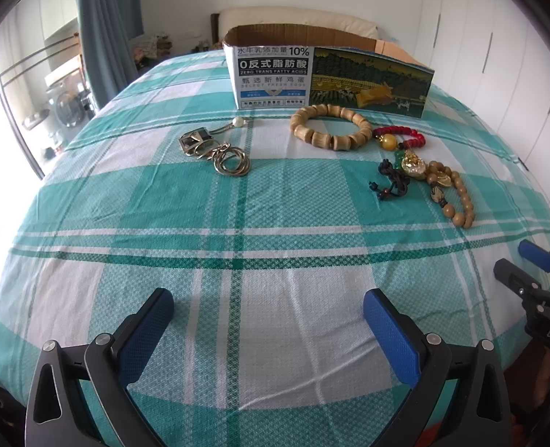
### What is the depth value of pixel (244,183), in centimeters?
16 centimeters

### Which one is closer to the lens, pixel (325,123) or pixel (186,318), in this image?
Pixel (186,318)

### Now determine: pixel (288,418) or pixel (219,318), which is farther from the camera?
Pixel (219,318)

